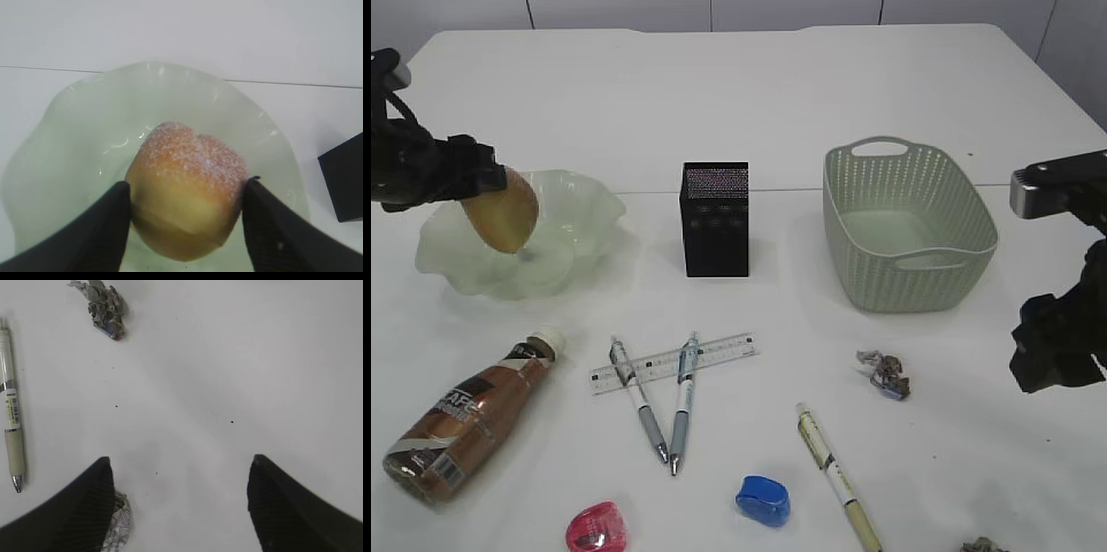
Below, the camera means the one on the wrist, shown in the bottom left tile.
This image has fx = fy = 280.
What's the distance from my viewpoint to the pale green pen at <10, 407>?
Around 23.1 centimetres

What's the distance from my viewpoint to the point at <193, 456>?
Around 24.7 centimetres

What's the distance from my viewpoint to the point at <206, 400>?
Around 24.4 centimetres

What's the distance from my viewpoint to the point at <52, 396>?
Around 24.1 centimetres

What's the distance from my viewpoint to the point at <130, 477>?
Around 24.7 centimetres

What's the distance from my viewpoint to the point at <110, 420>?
Around 24.3 centimetres

